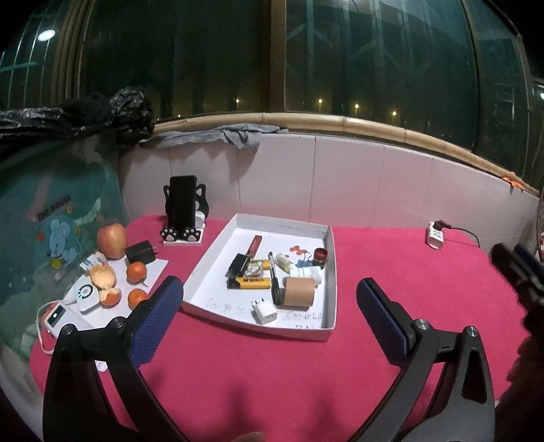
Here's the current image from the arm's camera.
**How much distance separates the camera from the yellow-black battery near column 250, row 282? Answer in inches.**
The distance from the camera to the yellow-black battery near column 250, row 282 is 14.7 in.

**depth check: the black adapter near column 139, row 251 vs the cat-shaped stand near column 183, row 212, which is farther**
Of the black adapter near column 139, row 251 and the cat-shaped stand near column 183, row 212, the more distant from the viewpoint is the cat-shaped stand.

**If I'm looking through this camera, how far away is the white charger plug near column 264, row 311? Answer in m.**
Looking through the camera, the white charger plug near column 264, row 311 is about 0.303 m away.

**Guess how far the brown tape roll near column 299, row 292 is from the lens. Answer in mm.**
The brown tape roll near column 299, row 292 is at a depth of 320 mm.

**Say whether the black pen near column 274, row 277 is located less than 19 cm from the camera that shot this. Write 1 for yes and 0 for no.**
0

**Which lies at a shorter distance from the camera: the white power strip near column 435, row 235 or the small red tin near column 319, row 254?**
Of the small red tin near column 319, row 254 and the white power strip near column 435, row 235, the one nearer the lens is the small red tin.

